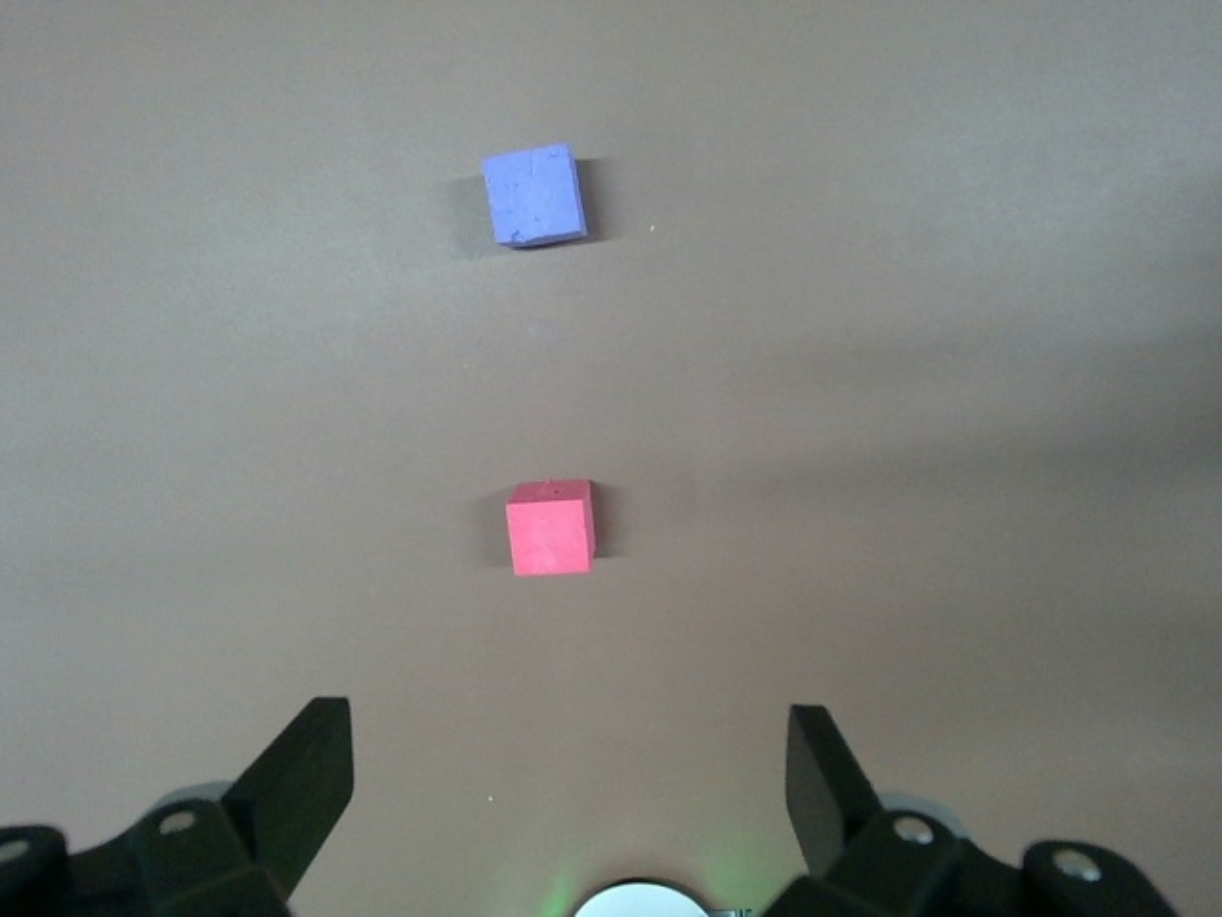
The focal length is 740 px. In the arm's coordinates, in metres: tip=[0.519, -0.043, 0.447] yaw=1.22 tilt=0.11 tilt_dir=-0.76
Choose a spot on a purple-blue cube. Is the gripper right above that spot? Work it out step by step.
Purple-blue cube: pixel (531, 193)
Going straight down, the gripper lands at: (628, 438)
Offset right in the image ≈ -0.061 m
Offset up in the image ≈ 0.182 m
Image right, in the arm's axes = (cos(yaw), sin(yaw)) = (cos(1.22), sin(1.22)) = (0.344, 0.939)
Image up, in the arm's axes = (-sin(yaw), cos(yaw)) = (-0.939, 0.344)
Move = offset right * image right + offset up * image up = -0.061 * (0.344, 0.939) + 0.182 * (-0.939, 0.344) = (-0.192, 0.005) m
Goal = tip + move = (0.519, -0.043) + (-0.192, 0.005) = (0.327, -0.038) m
Distance to move = sqrt((-0.192)^2 + 0.005^2) = 0.192 m
Lined up (within 0.02 m)? 0.192 >= 0.02, so no
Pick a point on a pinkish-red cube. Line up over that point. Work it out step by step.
Pinkish-red cube: pixel (550, 530)
Going straight down, the gripper lands at: (628, 438)
Offset right in the image ≈ -0.059 m
Offset up in the image ≈ -0.060 m
Image right, in the arm's axes = (cos(yaw), sin(yaw)) = (cos(1.22), sin(1.22)) = (0.344, 0.939)
Image up, in the arm's axes = (-sin(yaw), cos(yaw)) = (-0.939, 0.344)
Move = offset right * image right + offset up * image up = -0.059 * (0.344, 0.939) + (-0.060) * (-0.939, 0.344) = (0.036, -0.076) m
Goal = tip + move = (0.519, -0.043) + (0.036, -0.076) = (0.555, -0.119) m
Distance to move = sqrt(0.036^2 + (-0.076)^2) = 0.084 m
Lined up to begin with (within 0.02 m)? 0.084 >= 0.02, so no
